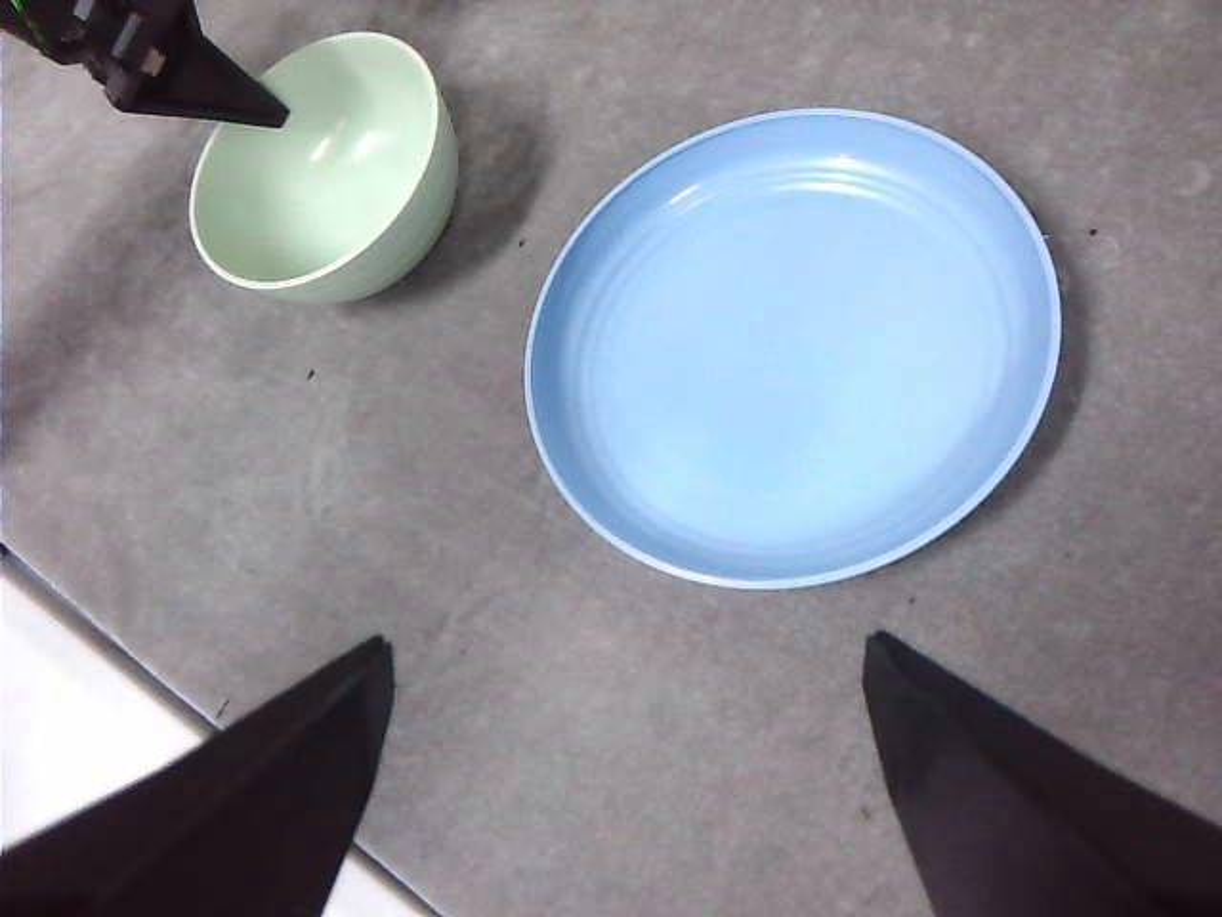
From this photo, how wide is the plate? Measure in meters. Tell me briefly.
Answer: Somewhere near 0.198 m.
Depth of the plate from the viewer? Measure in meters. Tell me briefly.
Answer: 0.346 m or so.
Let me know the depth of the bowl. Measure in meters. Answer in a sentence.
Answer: I'd say 0.454 m.
